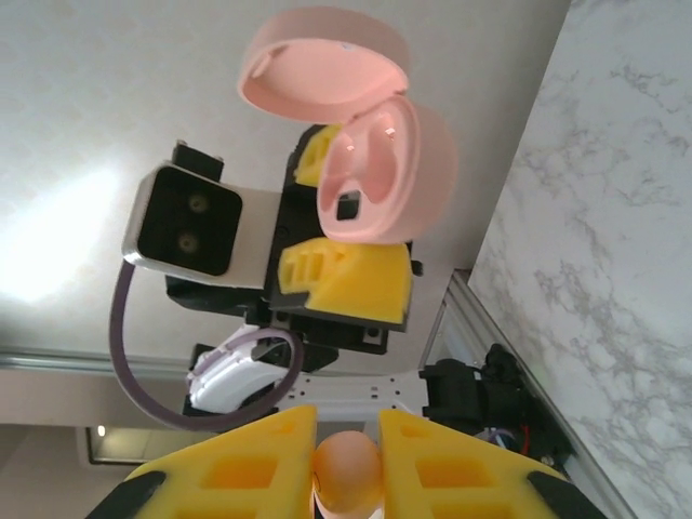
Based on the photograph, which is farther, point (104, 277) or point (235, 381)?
point (104, 277)

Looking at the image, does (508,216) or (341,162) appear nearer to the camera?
(341,162)

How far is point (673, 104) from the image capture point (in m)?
0.415

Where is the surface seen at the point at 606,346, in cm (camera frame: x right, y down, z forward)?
(28.1, 9.1, 45.8)

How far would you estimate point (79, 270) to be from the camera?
2.408ft

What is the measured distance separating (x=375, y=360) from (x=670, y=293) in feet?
2.031

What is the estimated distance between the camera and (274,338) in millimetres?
343

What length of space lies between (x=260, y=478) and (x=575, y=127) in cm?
60.9

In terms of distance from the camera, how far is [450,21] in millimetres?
638

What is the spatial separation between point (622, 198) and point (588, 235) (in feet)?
0.191

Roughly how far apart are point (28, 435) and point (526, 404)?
2768 millimetres

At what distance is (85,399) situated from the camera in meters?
1.566

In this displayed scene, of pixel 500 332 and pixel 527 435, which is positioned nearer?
pixel 527 435

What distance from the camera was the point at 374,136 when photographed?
121mm

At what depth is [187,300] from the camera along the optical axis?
0.746 feet

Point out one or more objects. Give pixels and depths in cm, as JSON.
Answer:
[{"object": "pale pink earbud", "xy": [347, 470], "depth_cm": 8.0}, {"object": "case", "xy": [378, 174], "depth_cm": 11.7}]

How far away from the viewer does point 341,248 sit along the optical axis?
0.138 m

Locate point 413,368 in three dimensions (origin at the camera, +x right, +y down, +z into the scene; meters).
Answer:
(0.151, 0.236, 0.957)
